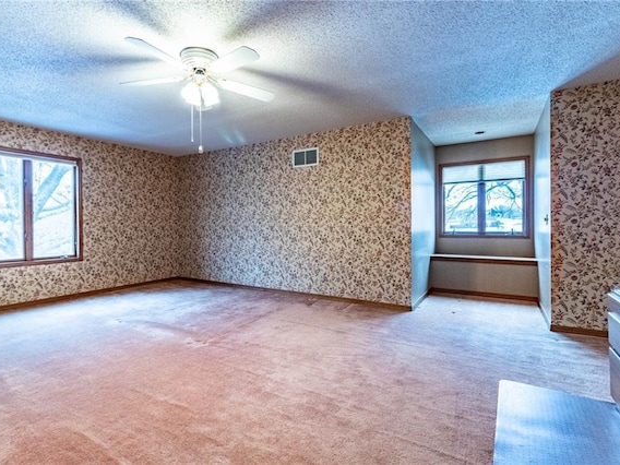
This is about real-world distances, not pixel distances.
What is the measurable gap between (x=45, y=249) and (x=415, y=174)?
17.9 feet

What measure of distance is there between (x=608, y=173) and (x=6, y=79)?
575 cm

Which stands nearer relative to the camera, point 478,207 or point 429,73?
point 429,73

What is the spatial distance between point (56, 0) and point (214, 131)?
2993 millimetres

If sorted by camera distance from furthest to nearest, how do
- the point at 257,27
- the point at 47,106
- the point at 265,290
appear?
the point at 265,290 → the point at 47,106 → the point at 257,27

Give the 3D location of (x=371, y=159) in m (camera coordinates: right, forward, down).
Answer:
(0.85, 4.53, -1.00)

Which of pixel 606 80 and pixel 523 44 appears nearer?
pixel 523 44

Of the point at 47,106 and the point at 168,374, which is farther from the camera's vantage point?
the point at 47,106

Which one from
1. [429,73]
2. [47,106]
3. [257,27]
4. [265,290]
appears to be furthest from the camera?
[265,290]

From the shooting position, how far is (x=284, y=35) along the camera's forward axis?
233cm

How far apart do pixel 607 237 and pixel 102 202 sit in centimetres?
669

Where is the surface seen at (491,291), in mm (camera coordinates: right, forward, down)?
(2800, 5084, 917)

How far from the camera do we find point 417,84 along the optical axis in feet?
10.6

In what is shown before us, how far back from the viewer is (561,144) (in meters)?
3.39

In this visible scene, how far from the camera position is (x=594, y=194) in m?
3.26

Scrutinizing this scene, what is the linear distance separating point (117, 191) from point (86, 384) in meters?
4.13

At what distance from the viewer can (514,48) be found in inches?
100

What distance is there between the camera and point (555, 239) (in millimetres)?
3437

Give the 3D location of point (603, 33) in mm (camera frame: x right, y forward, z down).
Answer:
(2098, 2374, -1427)

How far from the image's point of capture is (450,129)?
4.84m

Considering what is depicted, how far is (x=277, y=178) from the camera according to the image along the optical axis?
5.37 meters

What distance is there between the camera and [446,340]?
3170 millimetres

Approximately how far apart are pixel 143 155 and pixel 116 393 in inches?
194
